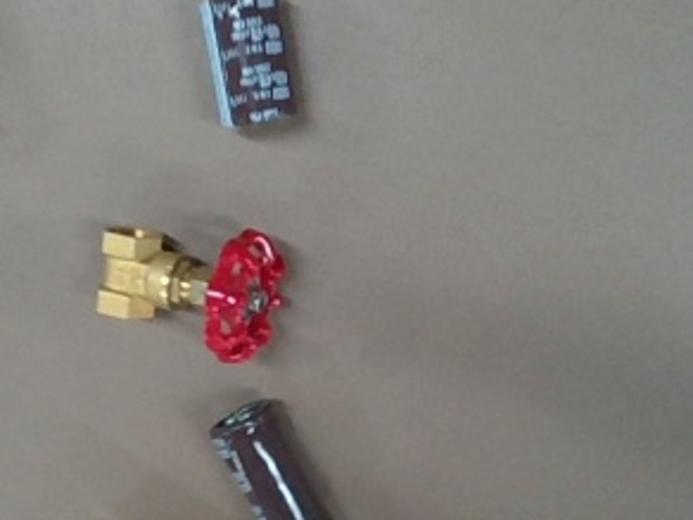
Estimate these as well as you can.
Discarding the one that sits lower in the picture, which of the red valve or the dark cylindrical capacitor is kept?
the red valve
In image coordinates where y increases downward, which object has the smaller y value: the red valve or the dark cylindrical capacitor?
the red valve
